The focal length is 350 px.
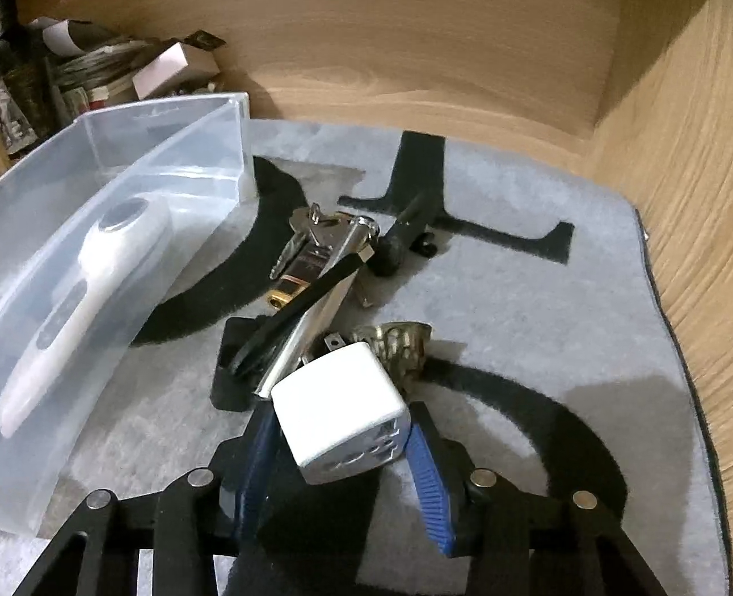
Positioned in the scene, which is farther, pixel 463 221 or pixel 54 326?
pixel 463 221

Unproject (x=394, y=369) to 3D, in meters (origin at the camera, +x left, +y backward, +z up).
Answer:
(-0.011, -0.128, -0.026)

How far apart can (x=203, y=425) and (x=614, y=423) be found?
19.0 cm

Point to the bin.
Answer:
(8, 223)

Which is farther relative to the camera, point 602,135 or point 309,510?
point 602,135

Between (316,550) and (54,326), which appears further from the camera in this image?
(54,326)

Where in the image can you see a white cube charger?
(342,410)

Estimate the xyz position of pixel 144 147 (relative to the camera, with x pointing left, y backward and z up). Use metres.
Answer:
(0.167, -0.213, 0.122)

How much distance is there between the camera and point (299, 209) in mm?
212

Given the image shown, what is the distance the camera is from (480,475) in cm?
7.6

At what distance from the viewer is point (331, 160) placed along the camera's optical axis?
0.898 feet

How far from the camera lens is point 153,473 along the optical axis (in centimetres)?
10.4

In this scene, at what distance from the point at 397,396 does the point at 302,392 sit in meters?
0.03

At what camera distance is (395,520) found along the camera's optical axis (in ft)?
0.34

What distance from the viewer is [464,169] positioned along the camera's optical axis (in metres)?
0.28

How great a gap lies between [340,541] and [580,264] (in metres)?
0.23

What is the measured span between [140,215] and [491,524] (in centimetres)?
18.4

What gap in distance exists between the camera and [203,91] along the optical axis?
29.5 cm

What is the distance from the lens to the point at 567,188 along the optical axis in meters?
0.26
